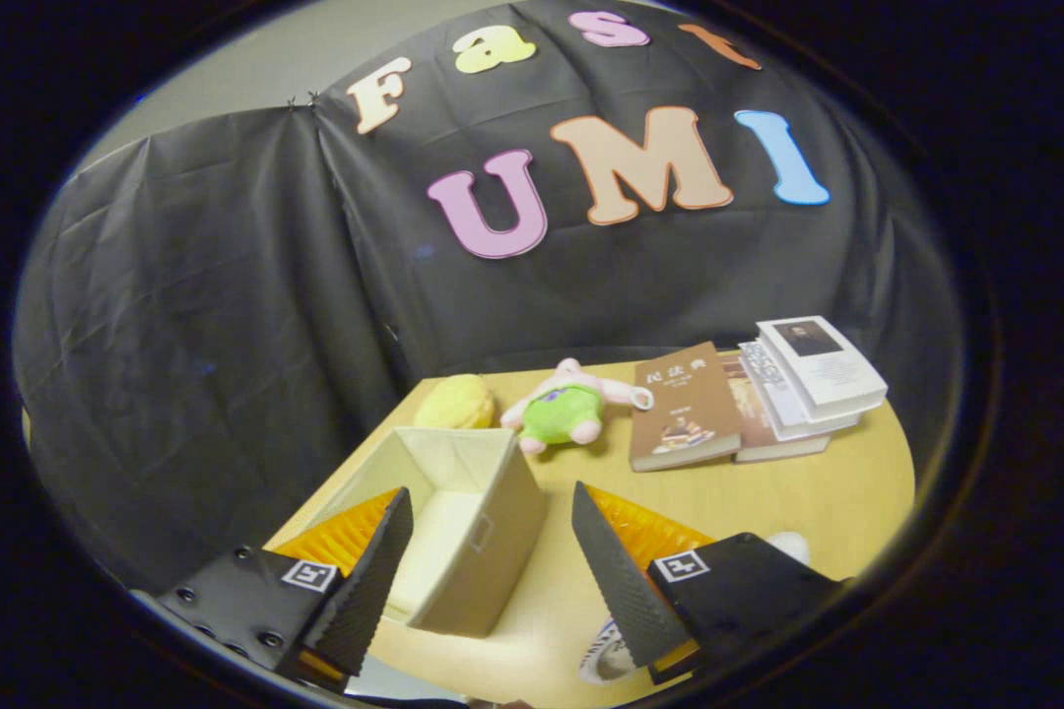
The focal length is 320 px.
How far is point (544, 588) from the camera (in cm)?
29.5
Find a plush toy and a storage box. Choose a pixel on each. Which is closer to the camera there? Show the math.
Plush toy: pixel (457, 407), depth ≈ 59.2 cm
Storage box: pixel (479, 505), depth ≈ 25.9 cm
Compare the depths: 25.9 < 59.2
Answer: storage box
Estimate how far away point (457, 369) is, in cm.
107.8
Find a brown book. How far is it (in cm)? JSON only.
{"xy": [685, 434], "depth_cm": 38.1}
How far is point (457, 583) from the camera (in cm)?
21.1
